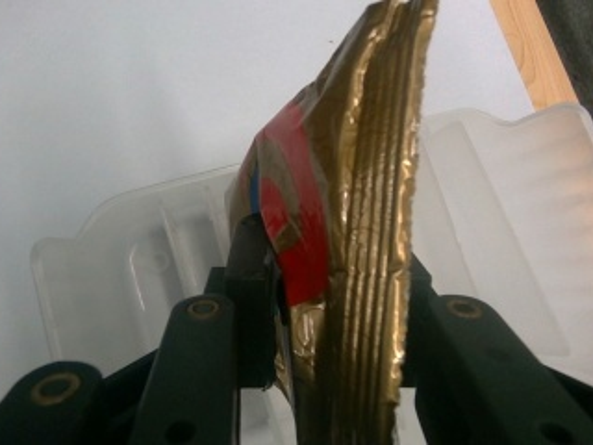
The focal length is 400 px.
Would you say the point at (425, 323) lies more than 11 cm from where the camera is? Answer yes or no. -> No.
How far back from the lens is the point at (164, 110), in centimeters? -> 23.8 cm.
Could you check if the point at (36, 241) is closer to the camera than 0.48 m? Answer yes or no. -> Yes.
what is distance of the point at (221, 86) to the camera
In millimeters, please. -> 248 mm.
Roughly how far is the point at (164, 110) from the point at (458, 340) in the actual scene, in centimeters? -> 21.9 cm.
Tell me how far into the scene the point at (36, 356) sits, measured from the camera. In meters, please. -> 0.203 m.
